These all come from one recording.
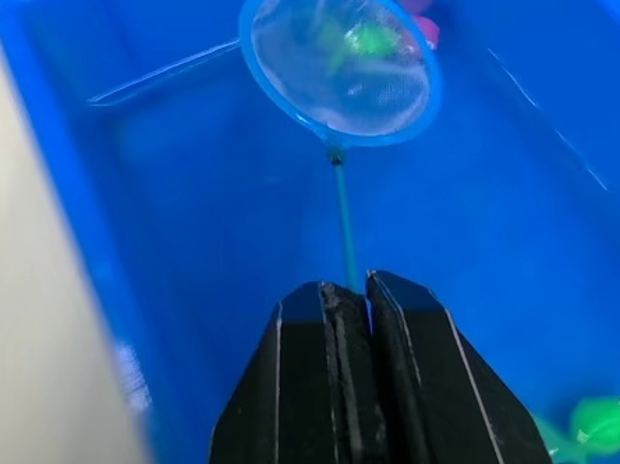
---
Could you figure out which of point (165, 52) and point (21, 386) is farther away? point (165, 52)
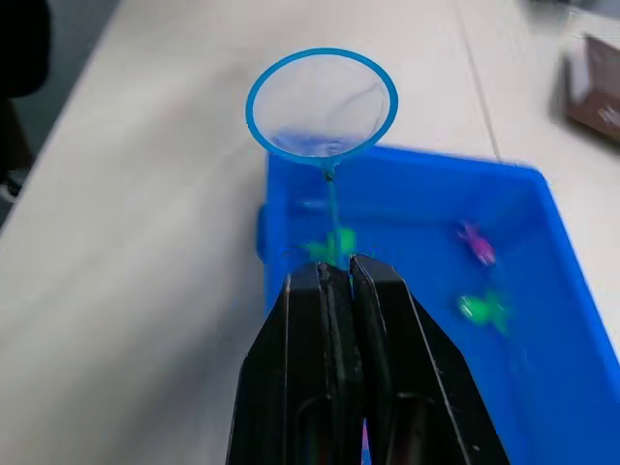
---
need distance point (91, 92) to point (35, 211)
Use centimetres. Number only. 11.7
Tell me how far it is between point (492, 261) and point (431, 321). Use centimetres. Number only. 23.7
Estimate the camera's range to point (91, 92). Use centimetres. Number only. 30.4
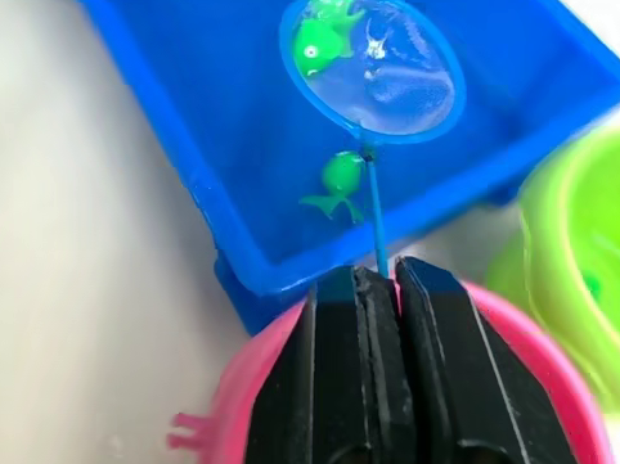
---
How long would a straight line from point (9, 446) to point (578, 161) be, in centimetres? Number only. 24.7
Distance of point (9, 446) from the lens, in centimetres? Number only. 20.2
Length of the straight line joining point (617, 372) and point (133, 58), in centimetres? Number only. 21.8
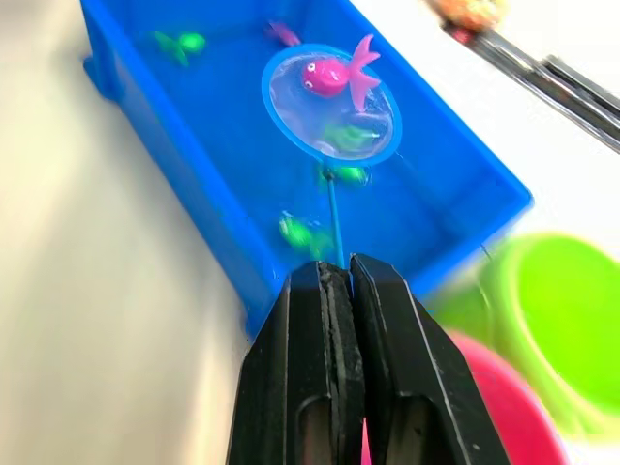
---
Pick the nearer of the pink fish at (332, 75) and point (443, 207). pink fish at (332, 75)
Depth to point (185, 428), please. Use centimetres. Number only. 18.4
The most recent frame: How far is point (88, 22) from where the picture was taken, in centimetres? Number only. 22.8
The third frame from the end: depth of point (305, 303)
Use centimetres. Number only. 7.0
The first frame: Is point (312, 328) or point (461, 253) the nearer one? point (312, 328)
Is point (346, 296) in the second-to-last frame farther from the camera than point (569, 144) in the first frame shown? no
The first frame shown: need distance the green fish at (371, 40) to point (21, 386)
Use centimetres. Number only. 17.3
